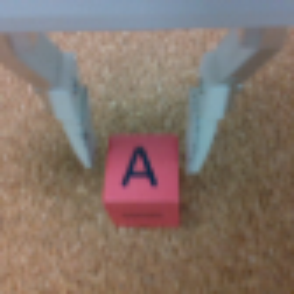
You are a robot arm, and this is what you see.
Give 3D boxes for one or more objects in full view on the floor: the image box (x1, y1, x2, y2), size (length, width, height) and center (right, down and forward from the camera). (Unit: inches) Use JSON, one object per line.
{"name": "red cube block", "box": [102, 133, 178, 228], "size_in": [1.6, 1.4, 1.4], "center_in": [-0.2, 0.7, 7.3]}

